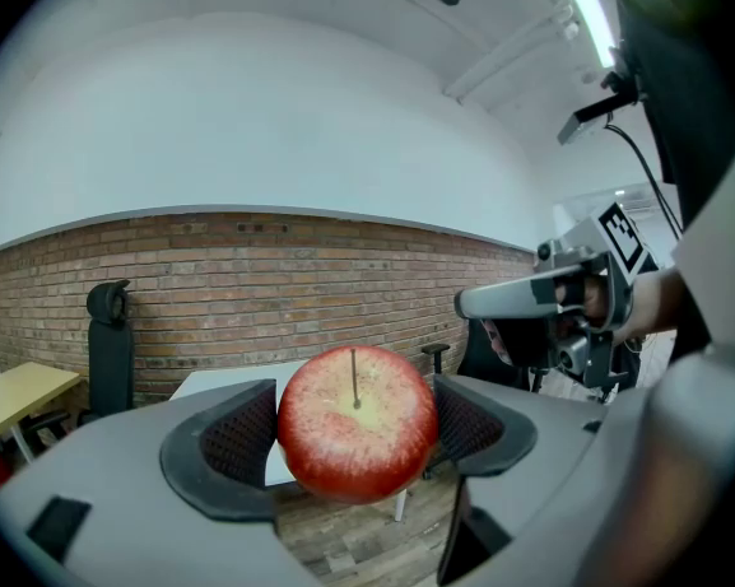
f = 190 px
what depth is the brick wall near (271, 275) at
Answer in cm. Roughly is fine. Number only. 77
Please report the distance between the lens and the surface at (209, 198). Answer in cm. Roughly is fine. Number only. 52
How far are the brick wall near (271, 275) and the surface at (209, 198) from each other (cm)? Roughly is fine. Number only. 40
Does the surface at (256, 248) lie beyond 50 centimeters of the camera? yep
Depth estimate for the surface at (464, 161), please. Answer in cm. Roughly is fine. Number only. 120
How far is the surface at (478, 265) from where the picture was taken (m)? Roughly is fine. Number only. 1.49
